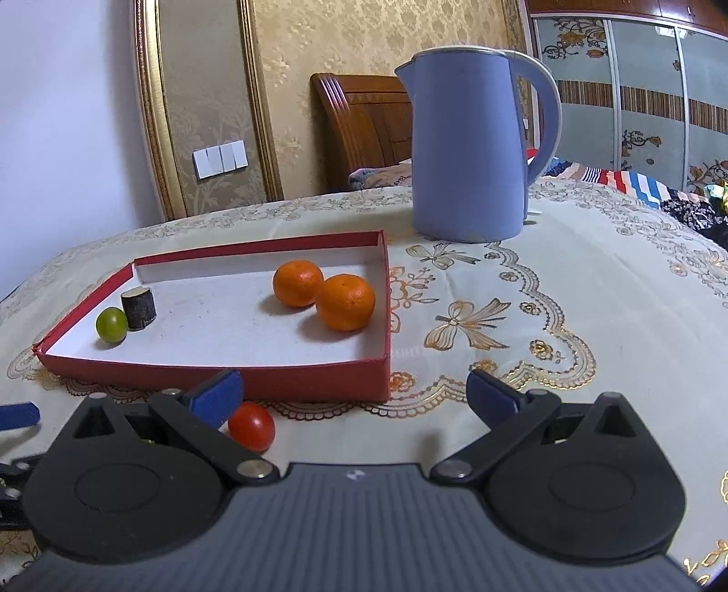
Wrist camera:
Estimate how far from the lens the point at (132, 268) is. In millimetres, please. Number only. 358
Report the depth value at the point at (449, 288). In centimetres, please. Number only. 28.7
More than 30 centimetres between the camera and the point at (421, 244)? yes
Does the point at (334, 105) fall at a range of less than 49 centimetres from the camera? no
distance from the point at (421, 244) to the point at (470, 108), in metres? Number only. 0.165
